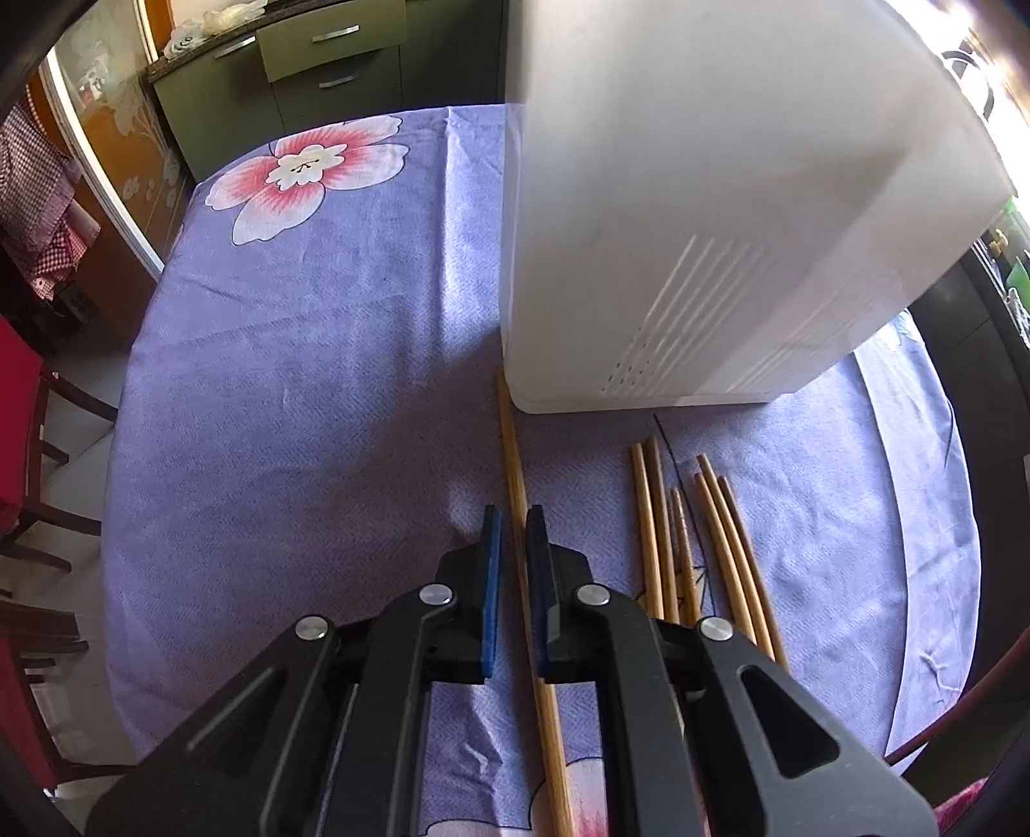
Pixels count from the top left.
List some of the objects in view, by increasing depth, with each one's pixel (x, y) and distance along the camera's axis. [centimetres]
1. wooden chopstick: [762, 639]; 11.4 cm
2. wooden chopstick: [690, 614]; 12.1 cm
3. wooden chopstick: [654, 608]; 12.2 cm
4. wooden chopstick: [731, 579]; 12.6 cm
5. wooden chopstick: [655, 478]; 14.1 cm

